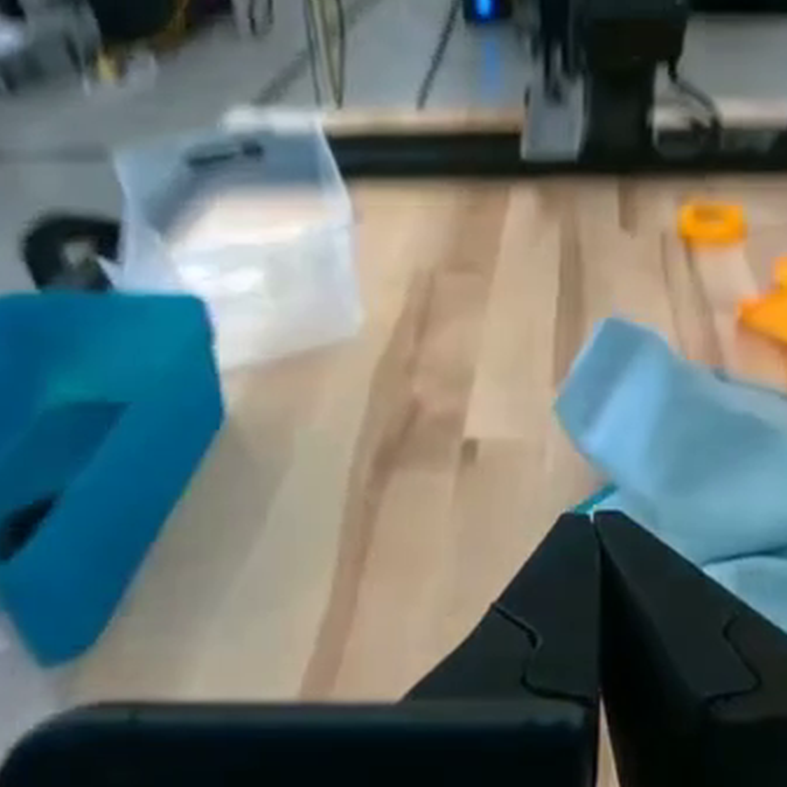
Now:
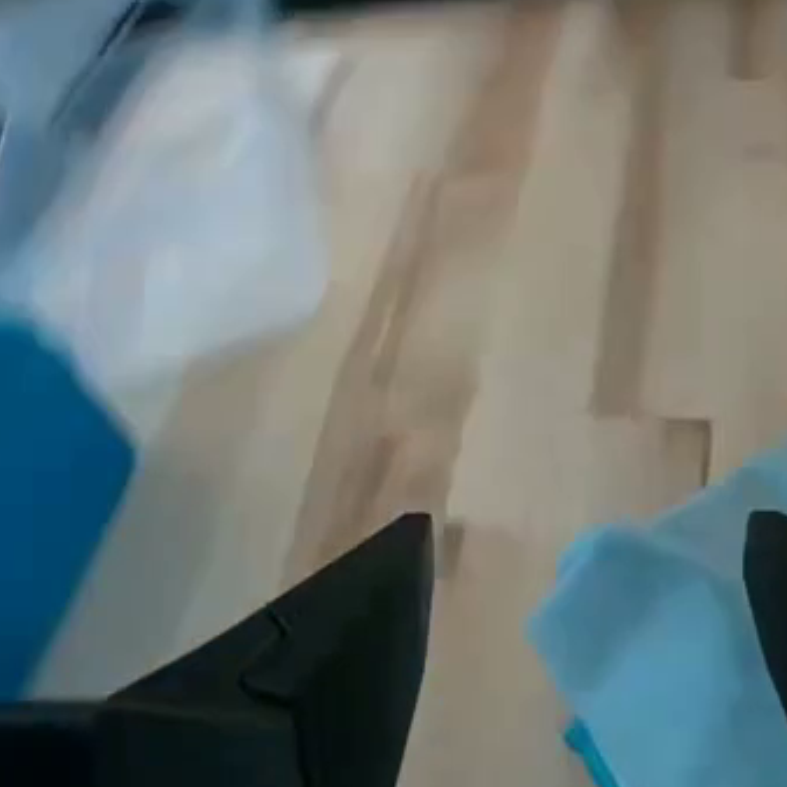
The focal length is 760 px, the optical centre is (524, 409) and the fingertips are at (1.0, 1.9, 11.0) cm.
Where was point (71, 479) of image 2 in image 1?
[196, 407]
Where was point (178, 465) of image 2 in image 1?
[254, 422]
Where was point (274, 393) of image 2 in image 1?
[328, 380]
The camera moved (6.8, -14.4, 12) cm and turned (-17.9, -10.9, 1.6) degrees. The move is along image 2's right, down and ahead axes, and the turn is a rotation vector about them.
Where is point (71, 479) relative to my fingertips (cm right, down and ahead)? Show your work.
Match in image 1: (196, 407)
Lens distortion: small
Without the rotation = (196, 407) rotated by (17.9, 10.9, -1.6) degrees = (343, 176)
Shift in y = 176 - 479 = -303 px
Pixels from centre = 176 - 409 = -233 px
Depth = (focal length * move down - pixels from centre * move ahead) / shift = (760 * (-14.4) - (-233) * 12) / (-303) = (-10944 - (-2796)) / (-303) = -8148 / (-303) = 26.9 cm
Right of the camera ~ -16.2 cm
Down from the camera ~ 2.5 cm
From the fingertips = (right, down, depth) - fingertips = (-16.2, 2.5, 26.9) - (1.0, 1.9, 11.0) = (-17.2, 0.6, 15.9) cm
Between the fingers? no
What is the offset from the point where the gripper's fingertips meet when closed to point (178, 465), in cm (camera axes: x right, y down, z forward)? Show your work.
Match in image 1: (254, 422)
Lens distortion: small
Without the rotation = (254, 422) rotated by (17.9, 10.9, -1.6) degrees = (399, 188)
Shift in y = 188 - 465 = -277 px
Pixels from centre = 188 - 409 = -221 px
Depth = (focal length * move down - pixels from centre * move ahead) / shift = (760 * (-14.4) - (-221) * 12) / (-277) = (-10944 - (-2652)) / (-277) = -8292 / (-277) = 29.9 cm
Right of the camera = (x - centre x) * depth / focal length = (178 - 524) * 29.9 / 760 = -13.6 cm
Down from the camera = (y - centre y) * depth / focal length = (465 - 409) * 29.9 / 760 = 2.2 cm
From the fingertips = (right, down, depth) - fingertips = (-13.6, 2.2, 29.9) - (1.0, 1.9, 11.0) = (-14.6, 0.3, 18.9) cm
Between the fingers? no
